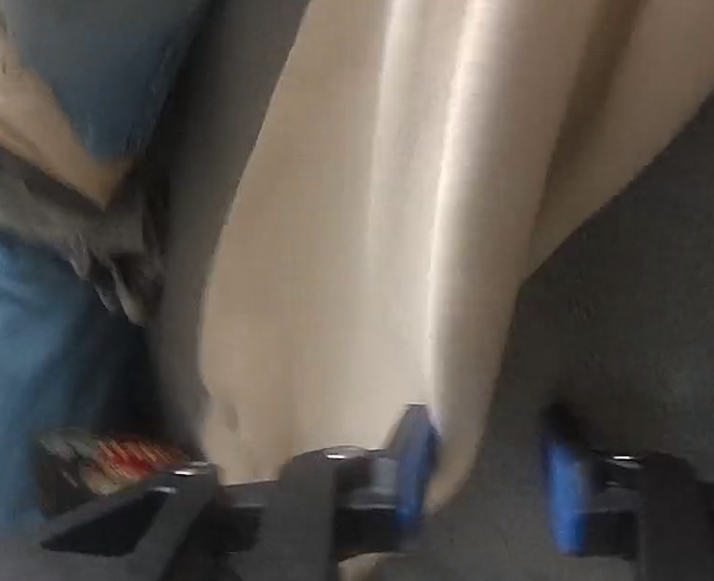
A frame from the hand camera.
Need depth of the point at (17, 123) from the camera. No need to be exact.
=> 0.36 m.
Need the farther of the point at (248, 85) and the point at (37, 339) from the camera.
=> The point at (37, 339).
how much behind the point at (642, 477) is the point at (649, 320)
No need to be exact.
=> 0.05 m.
